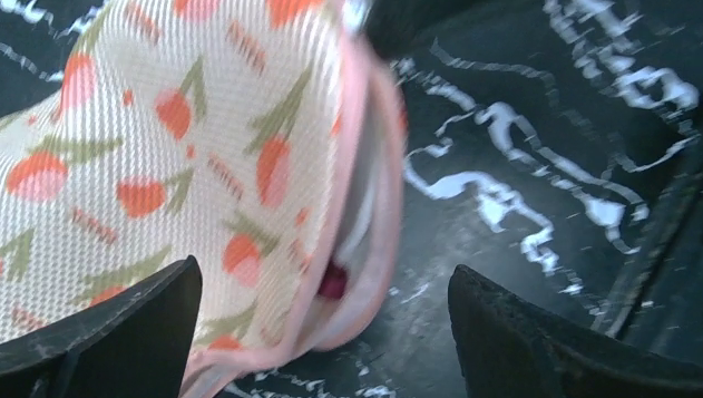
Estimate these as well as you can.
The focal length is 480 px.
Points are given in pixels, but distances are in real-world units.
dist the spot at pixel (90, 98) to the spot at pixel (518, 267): 22.3 cm.
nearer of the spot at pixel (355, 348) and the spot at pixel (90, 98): The spot at pixel (90, 98).
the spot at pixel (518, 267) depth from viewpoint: 26.1 cm.
